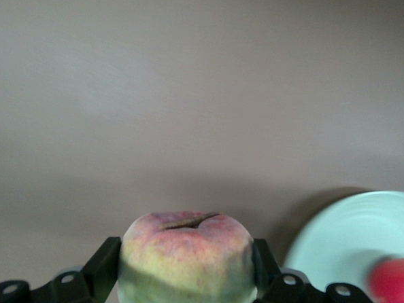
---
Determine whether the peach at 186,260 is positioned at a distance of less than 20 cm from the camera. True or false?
True
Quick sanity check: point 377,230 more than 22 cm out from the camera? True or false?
True
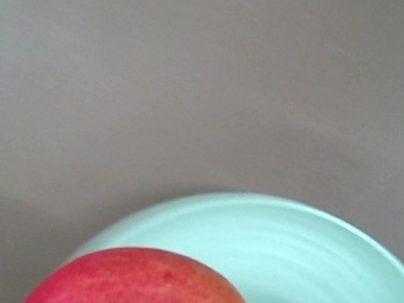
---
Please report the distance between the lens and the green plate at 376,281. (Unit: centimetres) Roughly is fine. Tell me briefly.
Approximately 28 cm.
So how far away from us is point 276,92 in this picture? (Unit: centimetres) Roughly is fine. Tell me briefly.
Roughly 29 cm from the viewpoint.
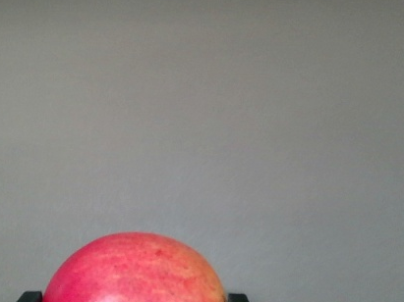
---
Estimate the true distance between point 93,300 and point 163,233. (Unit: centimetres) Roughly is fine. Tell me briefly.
Straight line: 13 cm.
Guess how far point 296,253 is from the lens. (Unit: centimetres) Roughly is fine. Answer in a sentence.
The depth is 24 cm.
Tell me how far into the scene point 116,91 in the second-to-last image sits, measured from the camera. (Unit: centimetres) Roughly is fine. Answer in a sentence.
Point 116,91 in the second-to-last image sits about 29 cm away.
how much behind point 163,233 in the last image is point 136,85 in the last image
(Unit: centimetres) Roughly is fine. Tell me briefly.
6 cm, approximately.
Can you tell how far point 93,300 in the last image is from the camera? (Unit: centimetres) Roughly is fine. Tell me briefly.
13 cm from the camera.
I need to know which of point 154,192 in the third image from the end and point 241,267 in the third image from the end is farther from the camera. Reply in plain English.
Looks like point 154,192 in the third image from the end.
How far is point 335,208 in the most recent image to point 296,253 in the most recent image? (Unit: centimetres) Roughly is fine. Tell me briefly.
Just about 4 cm.
